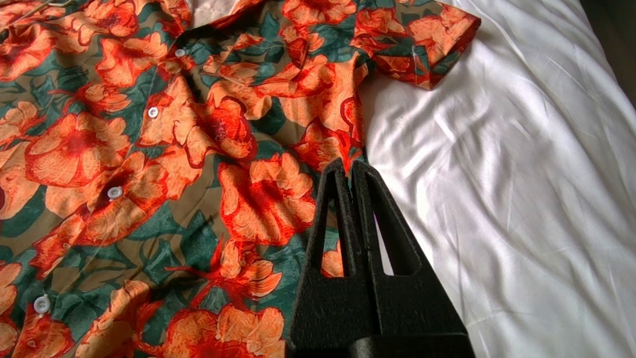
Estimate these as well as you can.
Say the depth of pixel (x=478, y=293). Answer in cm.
about 26.3 cm
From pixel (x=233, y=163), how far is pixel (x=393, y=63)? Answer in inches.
about 8.0 in
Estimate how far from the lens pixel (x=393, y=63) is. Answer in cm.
about 37.3 cm
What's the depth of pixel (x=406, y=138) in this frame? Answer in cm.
about 35.2 cm
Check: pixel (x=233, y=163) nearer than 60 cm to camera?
yes
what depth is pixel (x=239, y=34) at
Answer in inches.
about 18.2 in
